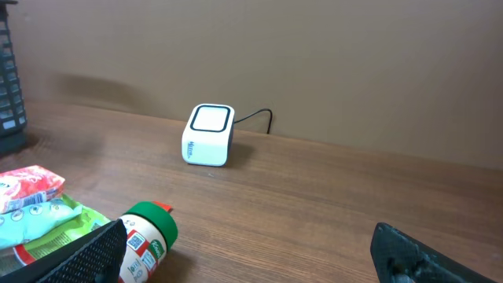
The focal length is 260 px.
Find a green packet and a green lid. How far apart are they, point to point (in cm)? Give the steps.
Green packet: at (18, 255), depth ≈ 27.7 cm
Green lid: at (145, 209), depth ≈ 26.5 cm
Offset across the image ≈ 15.5 cm
Depth offset = 27.7 - 26.5 = 1.2 cm
Straight-line distance = sqrt(offset across the image^2 + depth offset^2) = sqrt(15.5^2 + 1.2^2) = 15.5 cm
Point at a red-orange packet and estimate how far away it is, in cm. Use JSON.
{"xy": [30, 184], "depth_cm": 30.0}
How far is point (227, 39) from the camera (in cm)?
58.3
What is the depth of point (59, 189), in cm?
32.6
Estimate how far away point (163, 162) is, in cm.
50.2
